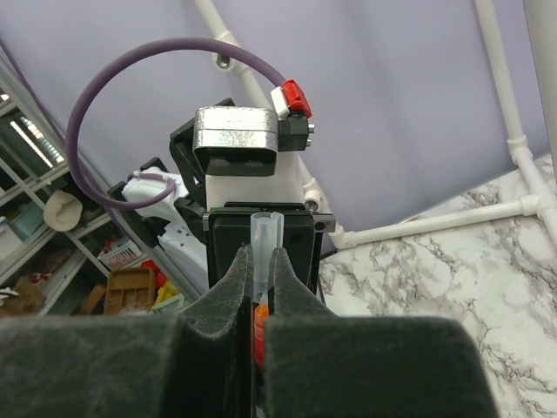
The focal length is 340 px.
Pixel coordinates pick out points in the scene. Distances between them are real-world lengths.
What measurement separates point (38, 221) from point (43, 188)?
0.312 m

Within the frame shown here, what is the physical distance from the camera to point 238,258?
129mm

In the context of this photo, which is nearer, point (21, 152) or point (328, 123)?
point (328, 123)

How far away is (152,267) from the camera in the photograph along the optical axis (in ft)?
7.599

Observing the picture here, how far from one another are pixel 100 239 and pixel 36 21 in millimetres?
2278

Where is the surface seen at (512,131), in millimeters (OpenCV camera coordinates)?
(455, -157, 665)

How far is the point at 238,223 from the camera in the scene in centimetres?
18.5

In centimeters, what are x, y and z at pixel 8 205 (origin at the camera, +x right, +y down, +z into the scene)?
(-187.6, -4.4, 231.5)

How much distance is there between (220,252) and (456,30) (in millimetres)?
633

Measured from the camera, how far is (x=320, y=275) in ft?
2.325

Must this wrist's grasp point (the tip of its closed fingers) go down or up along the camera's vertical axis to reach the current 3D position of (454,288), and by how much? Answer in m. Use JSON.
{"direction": "down", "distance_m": 0.100}

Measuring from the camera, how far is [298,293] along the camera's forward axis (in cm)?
9.3

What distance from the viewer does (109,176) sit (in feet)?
2.233

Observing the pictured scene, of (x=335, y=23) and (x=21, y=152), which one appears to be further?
(x=21, y=152)

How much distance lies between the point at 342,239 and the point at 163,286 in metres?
1.892

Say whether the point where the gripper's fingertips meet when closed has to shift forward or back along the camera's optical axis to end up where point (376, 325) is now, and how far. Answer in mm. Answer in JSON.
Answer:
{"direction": "back", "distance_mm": 116}

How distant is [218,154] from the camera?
6.70 inches

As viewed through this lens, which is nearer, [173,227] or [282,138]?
[282,138]

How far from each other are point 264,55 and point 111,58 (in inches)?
10.37

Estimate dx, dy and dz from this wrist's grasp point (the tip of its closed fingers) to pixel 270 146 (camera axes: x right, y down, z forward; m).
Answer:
(0.001, -0.050, 0.014)

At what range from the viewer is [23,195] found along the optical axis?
2.339m

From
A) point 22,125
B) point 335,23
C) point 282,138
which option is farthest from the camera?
point 22,125

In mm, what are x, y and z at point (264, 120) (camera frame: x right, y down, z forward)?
(-8, -44, 165)

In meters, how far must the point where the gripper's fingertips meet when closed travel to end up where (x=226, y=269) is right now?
0.050

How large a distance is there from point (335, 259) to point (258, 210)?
21.81 inches

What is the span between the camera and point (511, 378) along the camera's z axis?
0.387 m

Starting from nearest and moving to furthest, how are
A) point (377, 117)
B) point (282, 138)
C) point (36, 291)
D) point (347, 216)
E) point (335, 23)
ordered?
point (282, 138)
point (335, 23)
point (377, 117)
point (347, 216)
point (36, 291)
